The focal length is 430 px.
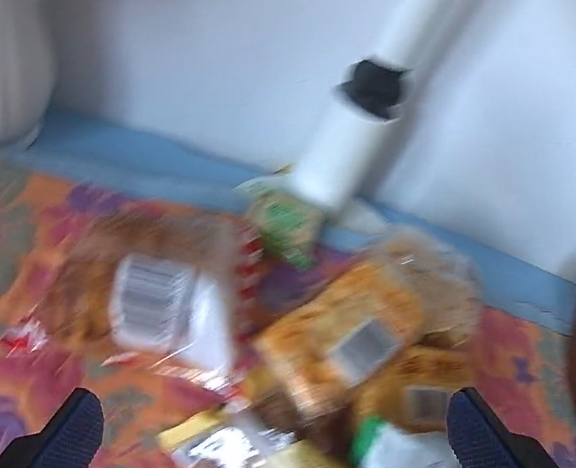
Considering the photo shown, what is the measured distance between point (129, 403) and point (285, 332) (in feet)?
0.29

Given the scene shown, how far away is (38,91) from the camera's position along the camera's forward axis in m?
0.25

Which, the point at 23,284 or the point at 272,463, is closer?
the point at 272,463

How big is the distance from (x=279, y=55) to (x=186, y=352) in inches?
8.75

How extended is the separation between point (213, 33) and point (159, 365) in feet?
0.76

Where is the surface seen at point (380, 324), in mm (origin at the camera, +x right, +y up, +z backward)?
(45, -43, -200)

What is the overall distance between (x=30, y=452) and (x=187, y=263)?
0.434 ft

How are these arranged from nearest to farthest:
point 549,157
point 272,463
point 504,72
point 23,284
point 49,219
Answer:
point 272,463 → point 23,284 → point 49,219 → point 504,72 → point 549,157

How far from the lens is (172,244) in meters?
0.20

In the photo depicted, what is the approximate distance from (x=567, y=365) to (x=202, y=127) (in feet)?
1.29

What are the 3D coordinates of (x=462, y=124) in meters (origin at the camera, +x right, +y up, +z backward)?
(0.142, 0.092, -0.326)

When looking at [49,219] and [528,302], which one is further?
[528,302]

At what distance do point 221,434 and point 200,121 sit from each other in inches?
9.74

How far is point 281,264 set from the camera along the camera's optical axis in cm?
26.9

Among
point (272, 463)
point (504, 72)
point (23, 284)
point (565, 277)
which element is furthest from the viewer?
point (565, 277)

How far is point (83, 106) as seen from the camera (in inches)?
13.04

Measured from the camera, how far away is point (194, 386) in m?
0.21

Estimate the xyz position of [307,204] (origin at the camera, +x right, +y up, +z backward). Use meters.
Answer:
(0.013, 0.021, -0.298)

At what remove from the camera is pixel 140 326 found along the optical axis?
0.18 metres

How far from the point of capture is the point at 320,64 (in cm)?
30.3

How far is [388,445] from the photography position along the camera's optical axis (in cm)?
18.5

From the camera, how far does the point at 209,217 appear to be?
239 mm

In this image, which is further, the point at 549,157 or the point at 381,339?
the point at 549,157
